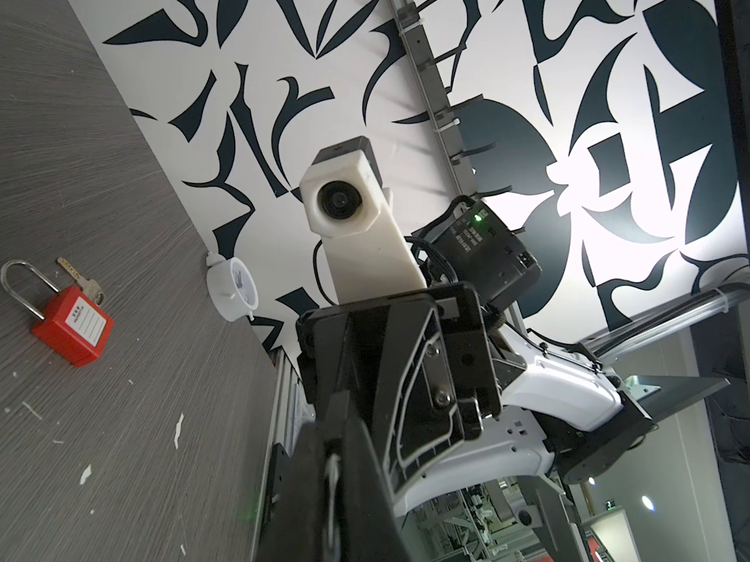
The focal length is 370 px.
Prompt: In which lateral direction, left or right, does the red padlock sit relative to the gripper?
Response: left

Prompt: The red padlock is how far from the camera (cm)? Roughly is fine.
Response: 27

